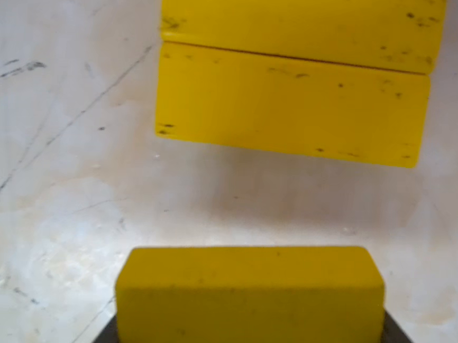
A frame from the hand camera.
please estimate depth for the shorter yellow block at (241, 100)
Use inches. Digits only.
4.8
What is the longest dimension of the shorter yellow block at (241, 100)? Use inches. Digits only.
3.6
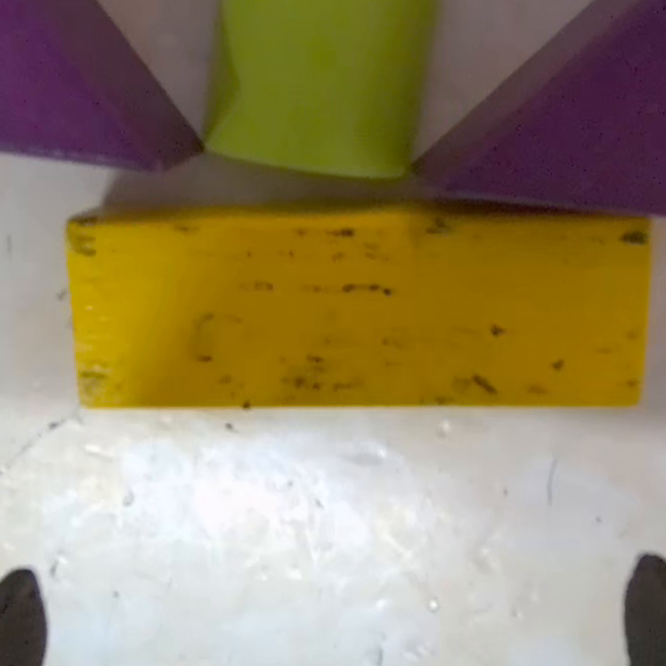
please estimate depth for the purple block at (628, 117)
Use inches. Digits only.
3.6
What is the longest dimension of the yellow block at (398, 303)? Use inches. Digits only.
3.6
